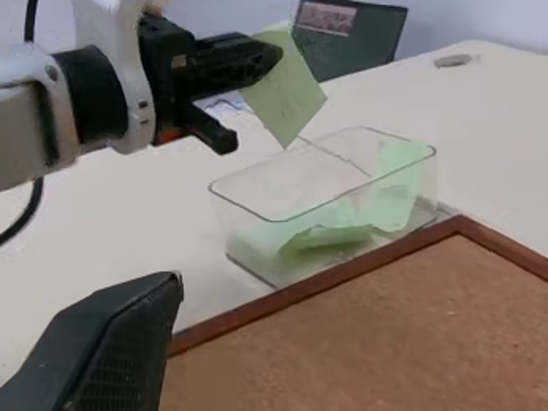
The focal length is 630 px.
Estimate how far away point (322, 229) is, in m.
0.433
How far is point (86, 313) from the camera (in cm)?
7.8
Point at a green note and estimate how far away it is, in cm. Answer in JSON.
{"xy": [287, 89], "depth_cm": 38.9}
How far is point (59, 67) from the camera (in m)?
0.283
